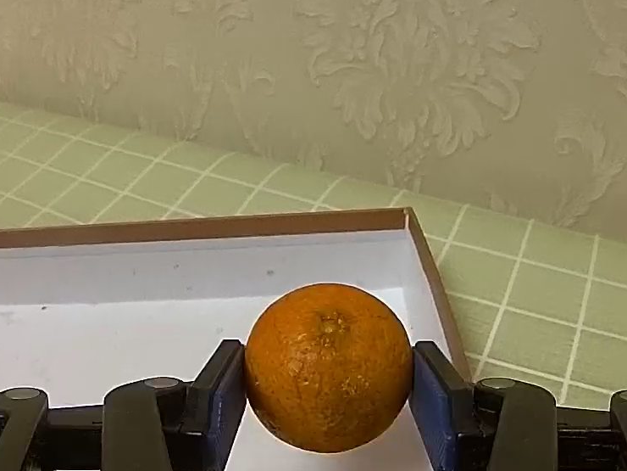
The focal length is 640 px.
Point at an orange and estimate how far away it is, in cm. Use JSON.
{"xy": [328, 367], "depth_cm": 12.2}
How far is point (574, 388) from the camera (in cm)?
24.6
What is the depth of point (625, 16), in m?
0.286
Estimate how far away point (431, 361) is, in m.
0.120
